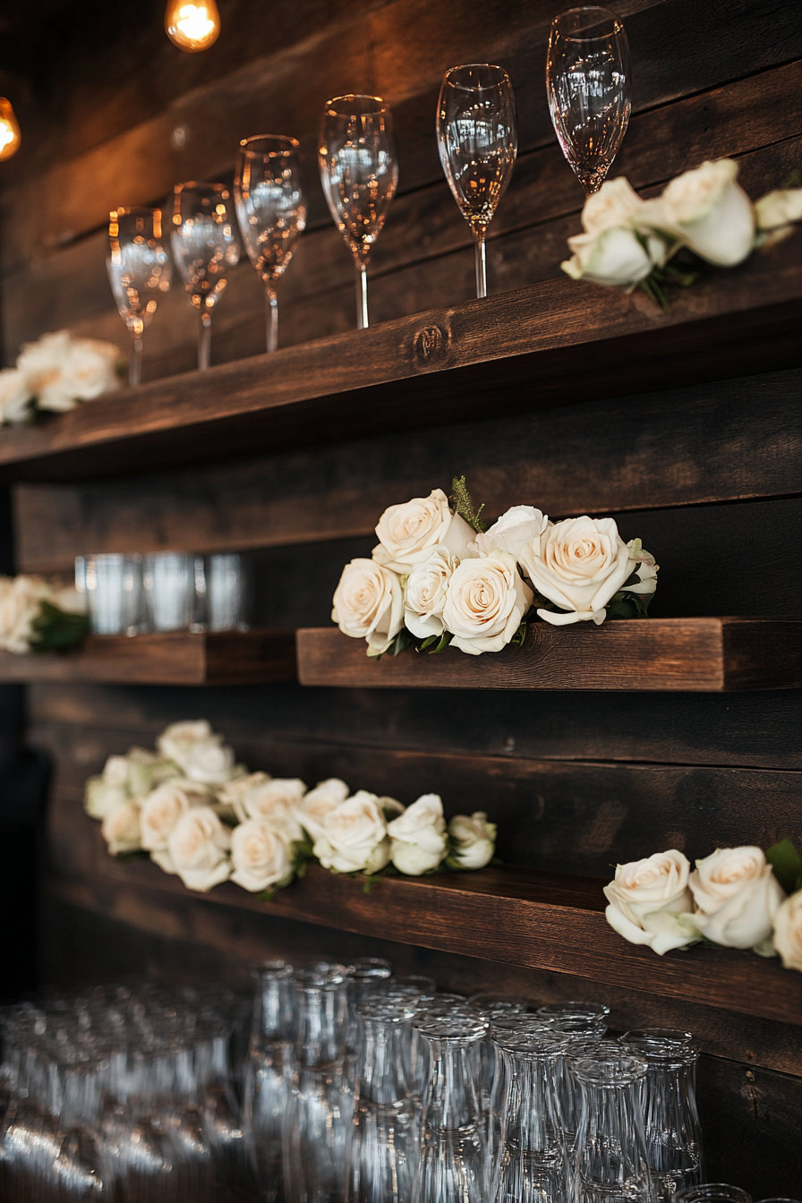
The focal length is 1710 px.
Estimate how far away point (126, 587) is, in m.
1.939
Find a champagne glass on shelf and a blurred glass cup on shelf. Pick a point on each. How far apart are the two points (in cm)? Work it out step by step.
Champagne glass on shelf: at (358, 175), depth ≈ 161.8 cm
Blurred glass cup on shelf: at (270, 213), depth ≈ 171.1 cm
Difference across the image ≈ 9.1 cm
Depth difference = 171.1 - 161.8 = 9.3 cm
Distance = √(difference across the image² + depth difference²) = √(9.1² + 9.3²) = 13.0 cm
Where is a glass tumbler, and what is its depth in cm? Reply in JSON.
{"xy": [111, 592], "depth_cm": 194.9}
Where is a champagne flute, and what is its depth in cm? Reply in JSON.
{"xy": [476, 147], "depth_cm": 152.1}
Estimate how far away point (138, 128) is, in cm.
221.2
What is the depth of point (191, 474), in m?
2.103
